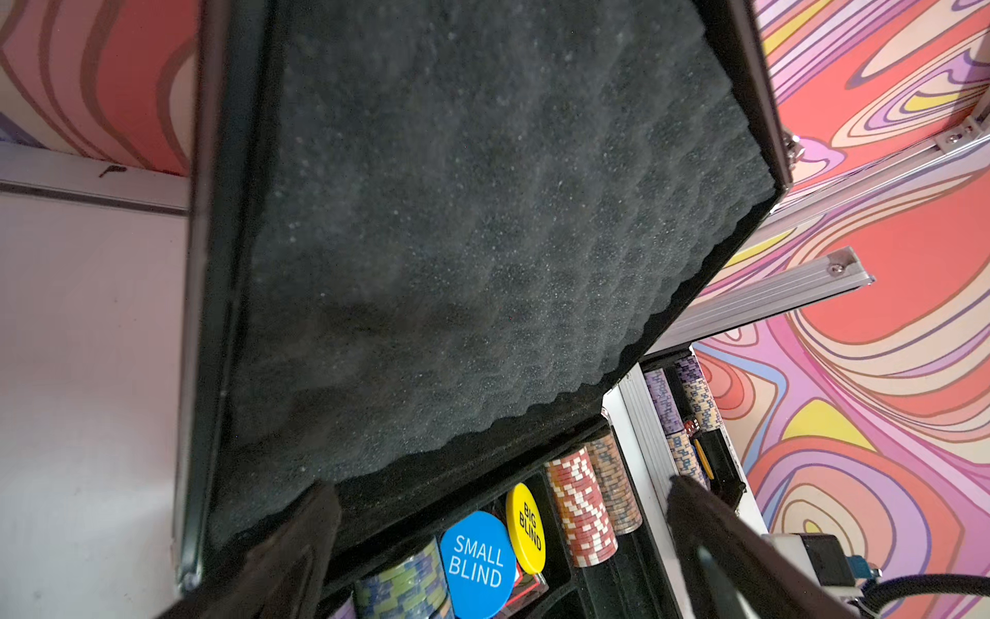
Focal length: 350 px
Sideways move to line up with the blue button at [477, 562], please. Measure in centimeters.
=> 1.1 centimeters left
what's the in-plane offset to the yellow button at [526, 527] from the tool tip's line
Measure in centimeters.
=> 2.0 centimeters right, 13.8 centimeters down
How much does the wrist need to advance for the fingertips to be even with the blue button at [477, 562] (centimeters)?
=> 5.4 centimeters
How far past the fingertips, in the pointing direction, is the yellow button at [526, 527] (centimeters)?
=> 7.9 centimeters
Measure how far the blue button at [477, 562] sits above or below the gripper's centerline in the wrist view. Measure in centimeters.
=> 12.9 centimeters down
